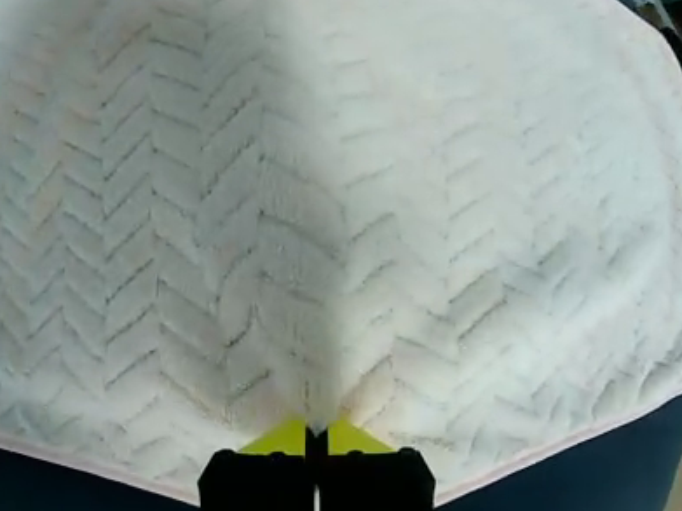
Query: What distance separates the spot at [82, 30] from the camera, in cm? Reply in plain English.
Result: About 14.8 centimeters from the camera.
Query: Please tell me the depth of the spot at [133, 6] as seen from the camera. I need it in cm. Reply in plain English.
Result: 15.2 centimeters from the camera.
Query: Looking at this photo, what's the depth of the spot at [54, 389], in cm? Reply in plain English.
Result: I'd estimate 13.5 centimeters.
Query: Tell me the distance from the camera to the spot at [100, 252]. I need it in cm. Reply in plain English.
Result: Its depth is about 14.3 centimeters.
Query: how about the spot at [68, 501], is it farther than 29 centimeters from the camera
Result: no
Query: Where along the depth axis is the spot at [53, 353], counting from the camera, in cm? Reply in plain English.
Result: Maybe 13.6 centimeters.
